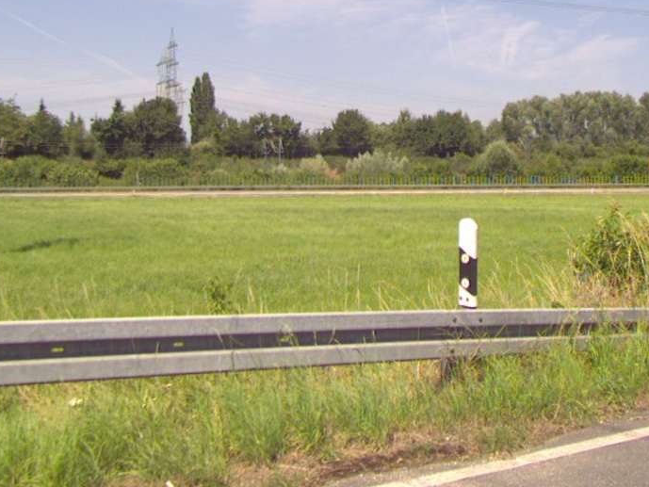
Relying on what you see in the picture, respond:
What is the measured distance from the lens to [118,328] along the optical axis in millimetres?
17562

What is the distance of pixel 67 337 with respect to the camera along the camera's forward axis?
16574 mm

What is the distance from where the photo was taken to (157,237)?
39.7m

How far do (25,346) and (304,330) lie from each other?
5.01 m

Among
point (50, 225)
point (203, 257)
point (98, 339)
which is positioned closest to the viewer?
point (98, 339)

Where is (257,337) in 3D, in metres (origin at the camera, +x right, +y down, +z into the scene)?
(-1.22, 1.63, 17.09)

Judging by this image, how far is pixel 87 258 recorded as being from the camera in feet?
102

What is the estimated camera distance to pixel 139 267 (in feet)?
88.3

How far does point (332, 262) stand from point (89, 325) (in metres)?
11.9

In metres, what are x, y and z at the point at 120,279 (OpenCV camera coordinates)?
(-5.20, 0.85, 23.91)

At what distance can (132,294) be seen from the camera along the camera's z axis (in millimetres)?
21000

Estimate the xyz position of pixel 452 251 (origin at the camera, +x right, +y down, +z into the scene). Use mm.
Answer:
(4342, 238, 31970)

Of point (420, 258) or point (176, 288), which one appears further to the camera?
point (420, 258)

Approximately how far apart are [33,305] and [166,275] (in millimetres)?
5918

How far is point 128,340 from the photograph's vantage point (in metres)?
16.4

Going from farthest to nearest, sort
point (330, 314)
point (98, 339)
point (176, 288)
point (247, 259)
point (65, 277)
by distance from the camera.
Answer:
point (247, 259), point (65, 277), point (176, 288), point (330, 314), point (98, 339)

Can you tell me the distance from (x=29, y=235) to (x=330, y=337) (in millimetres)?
27216

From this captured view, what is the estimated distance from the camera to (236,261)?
28029 mm

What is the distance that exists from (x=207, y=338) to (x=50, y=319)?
3366 millimetres

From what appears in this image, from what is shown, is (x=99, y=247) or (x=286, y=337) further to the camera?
(x=99, y=247)

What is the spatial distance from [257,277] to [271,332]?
7037 mm

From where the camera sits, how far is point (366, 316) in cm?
1954

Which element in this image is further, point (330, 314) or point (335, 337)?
point (330, 314)
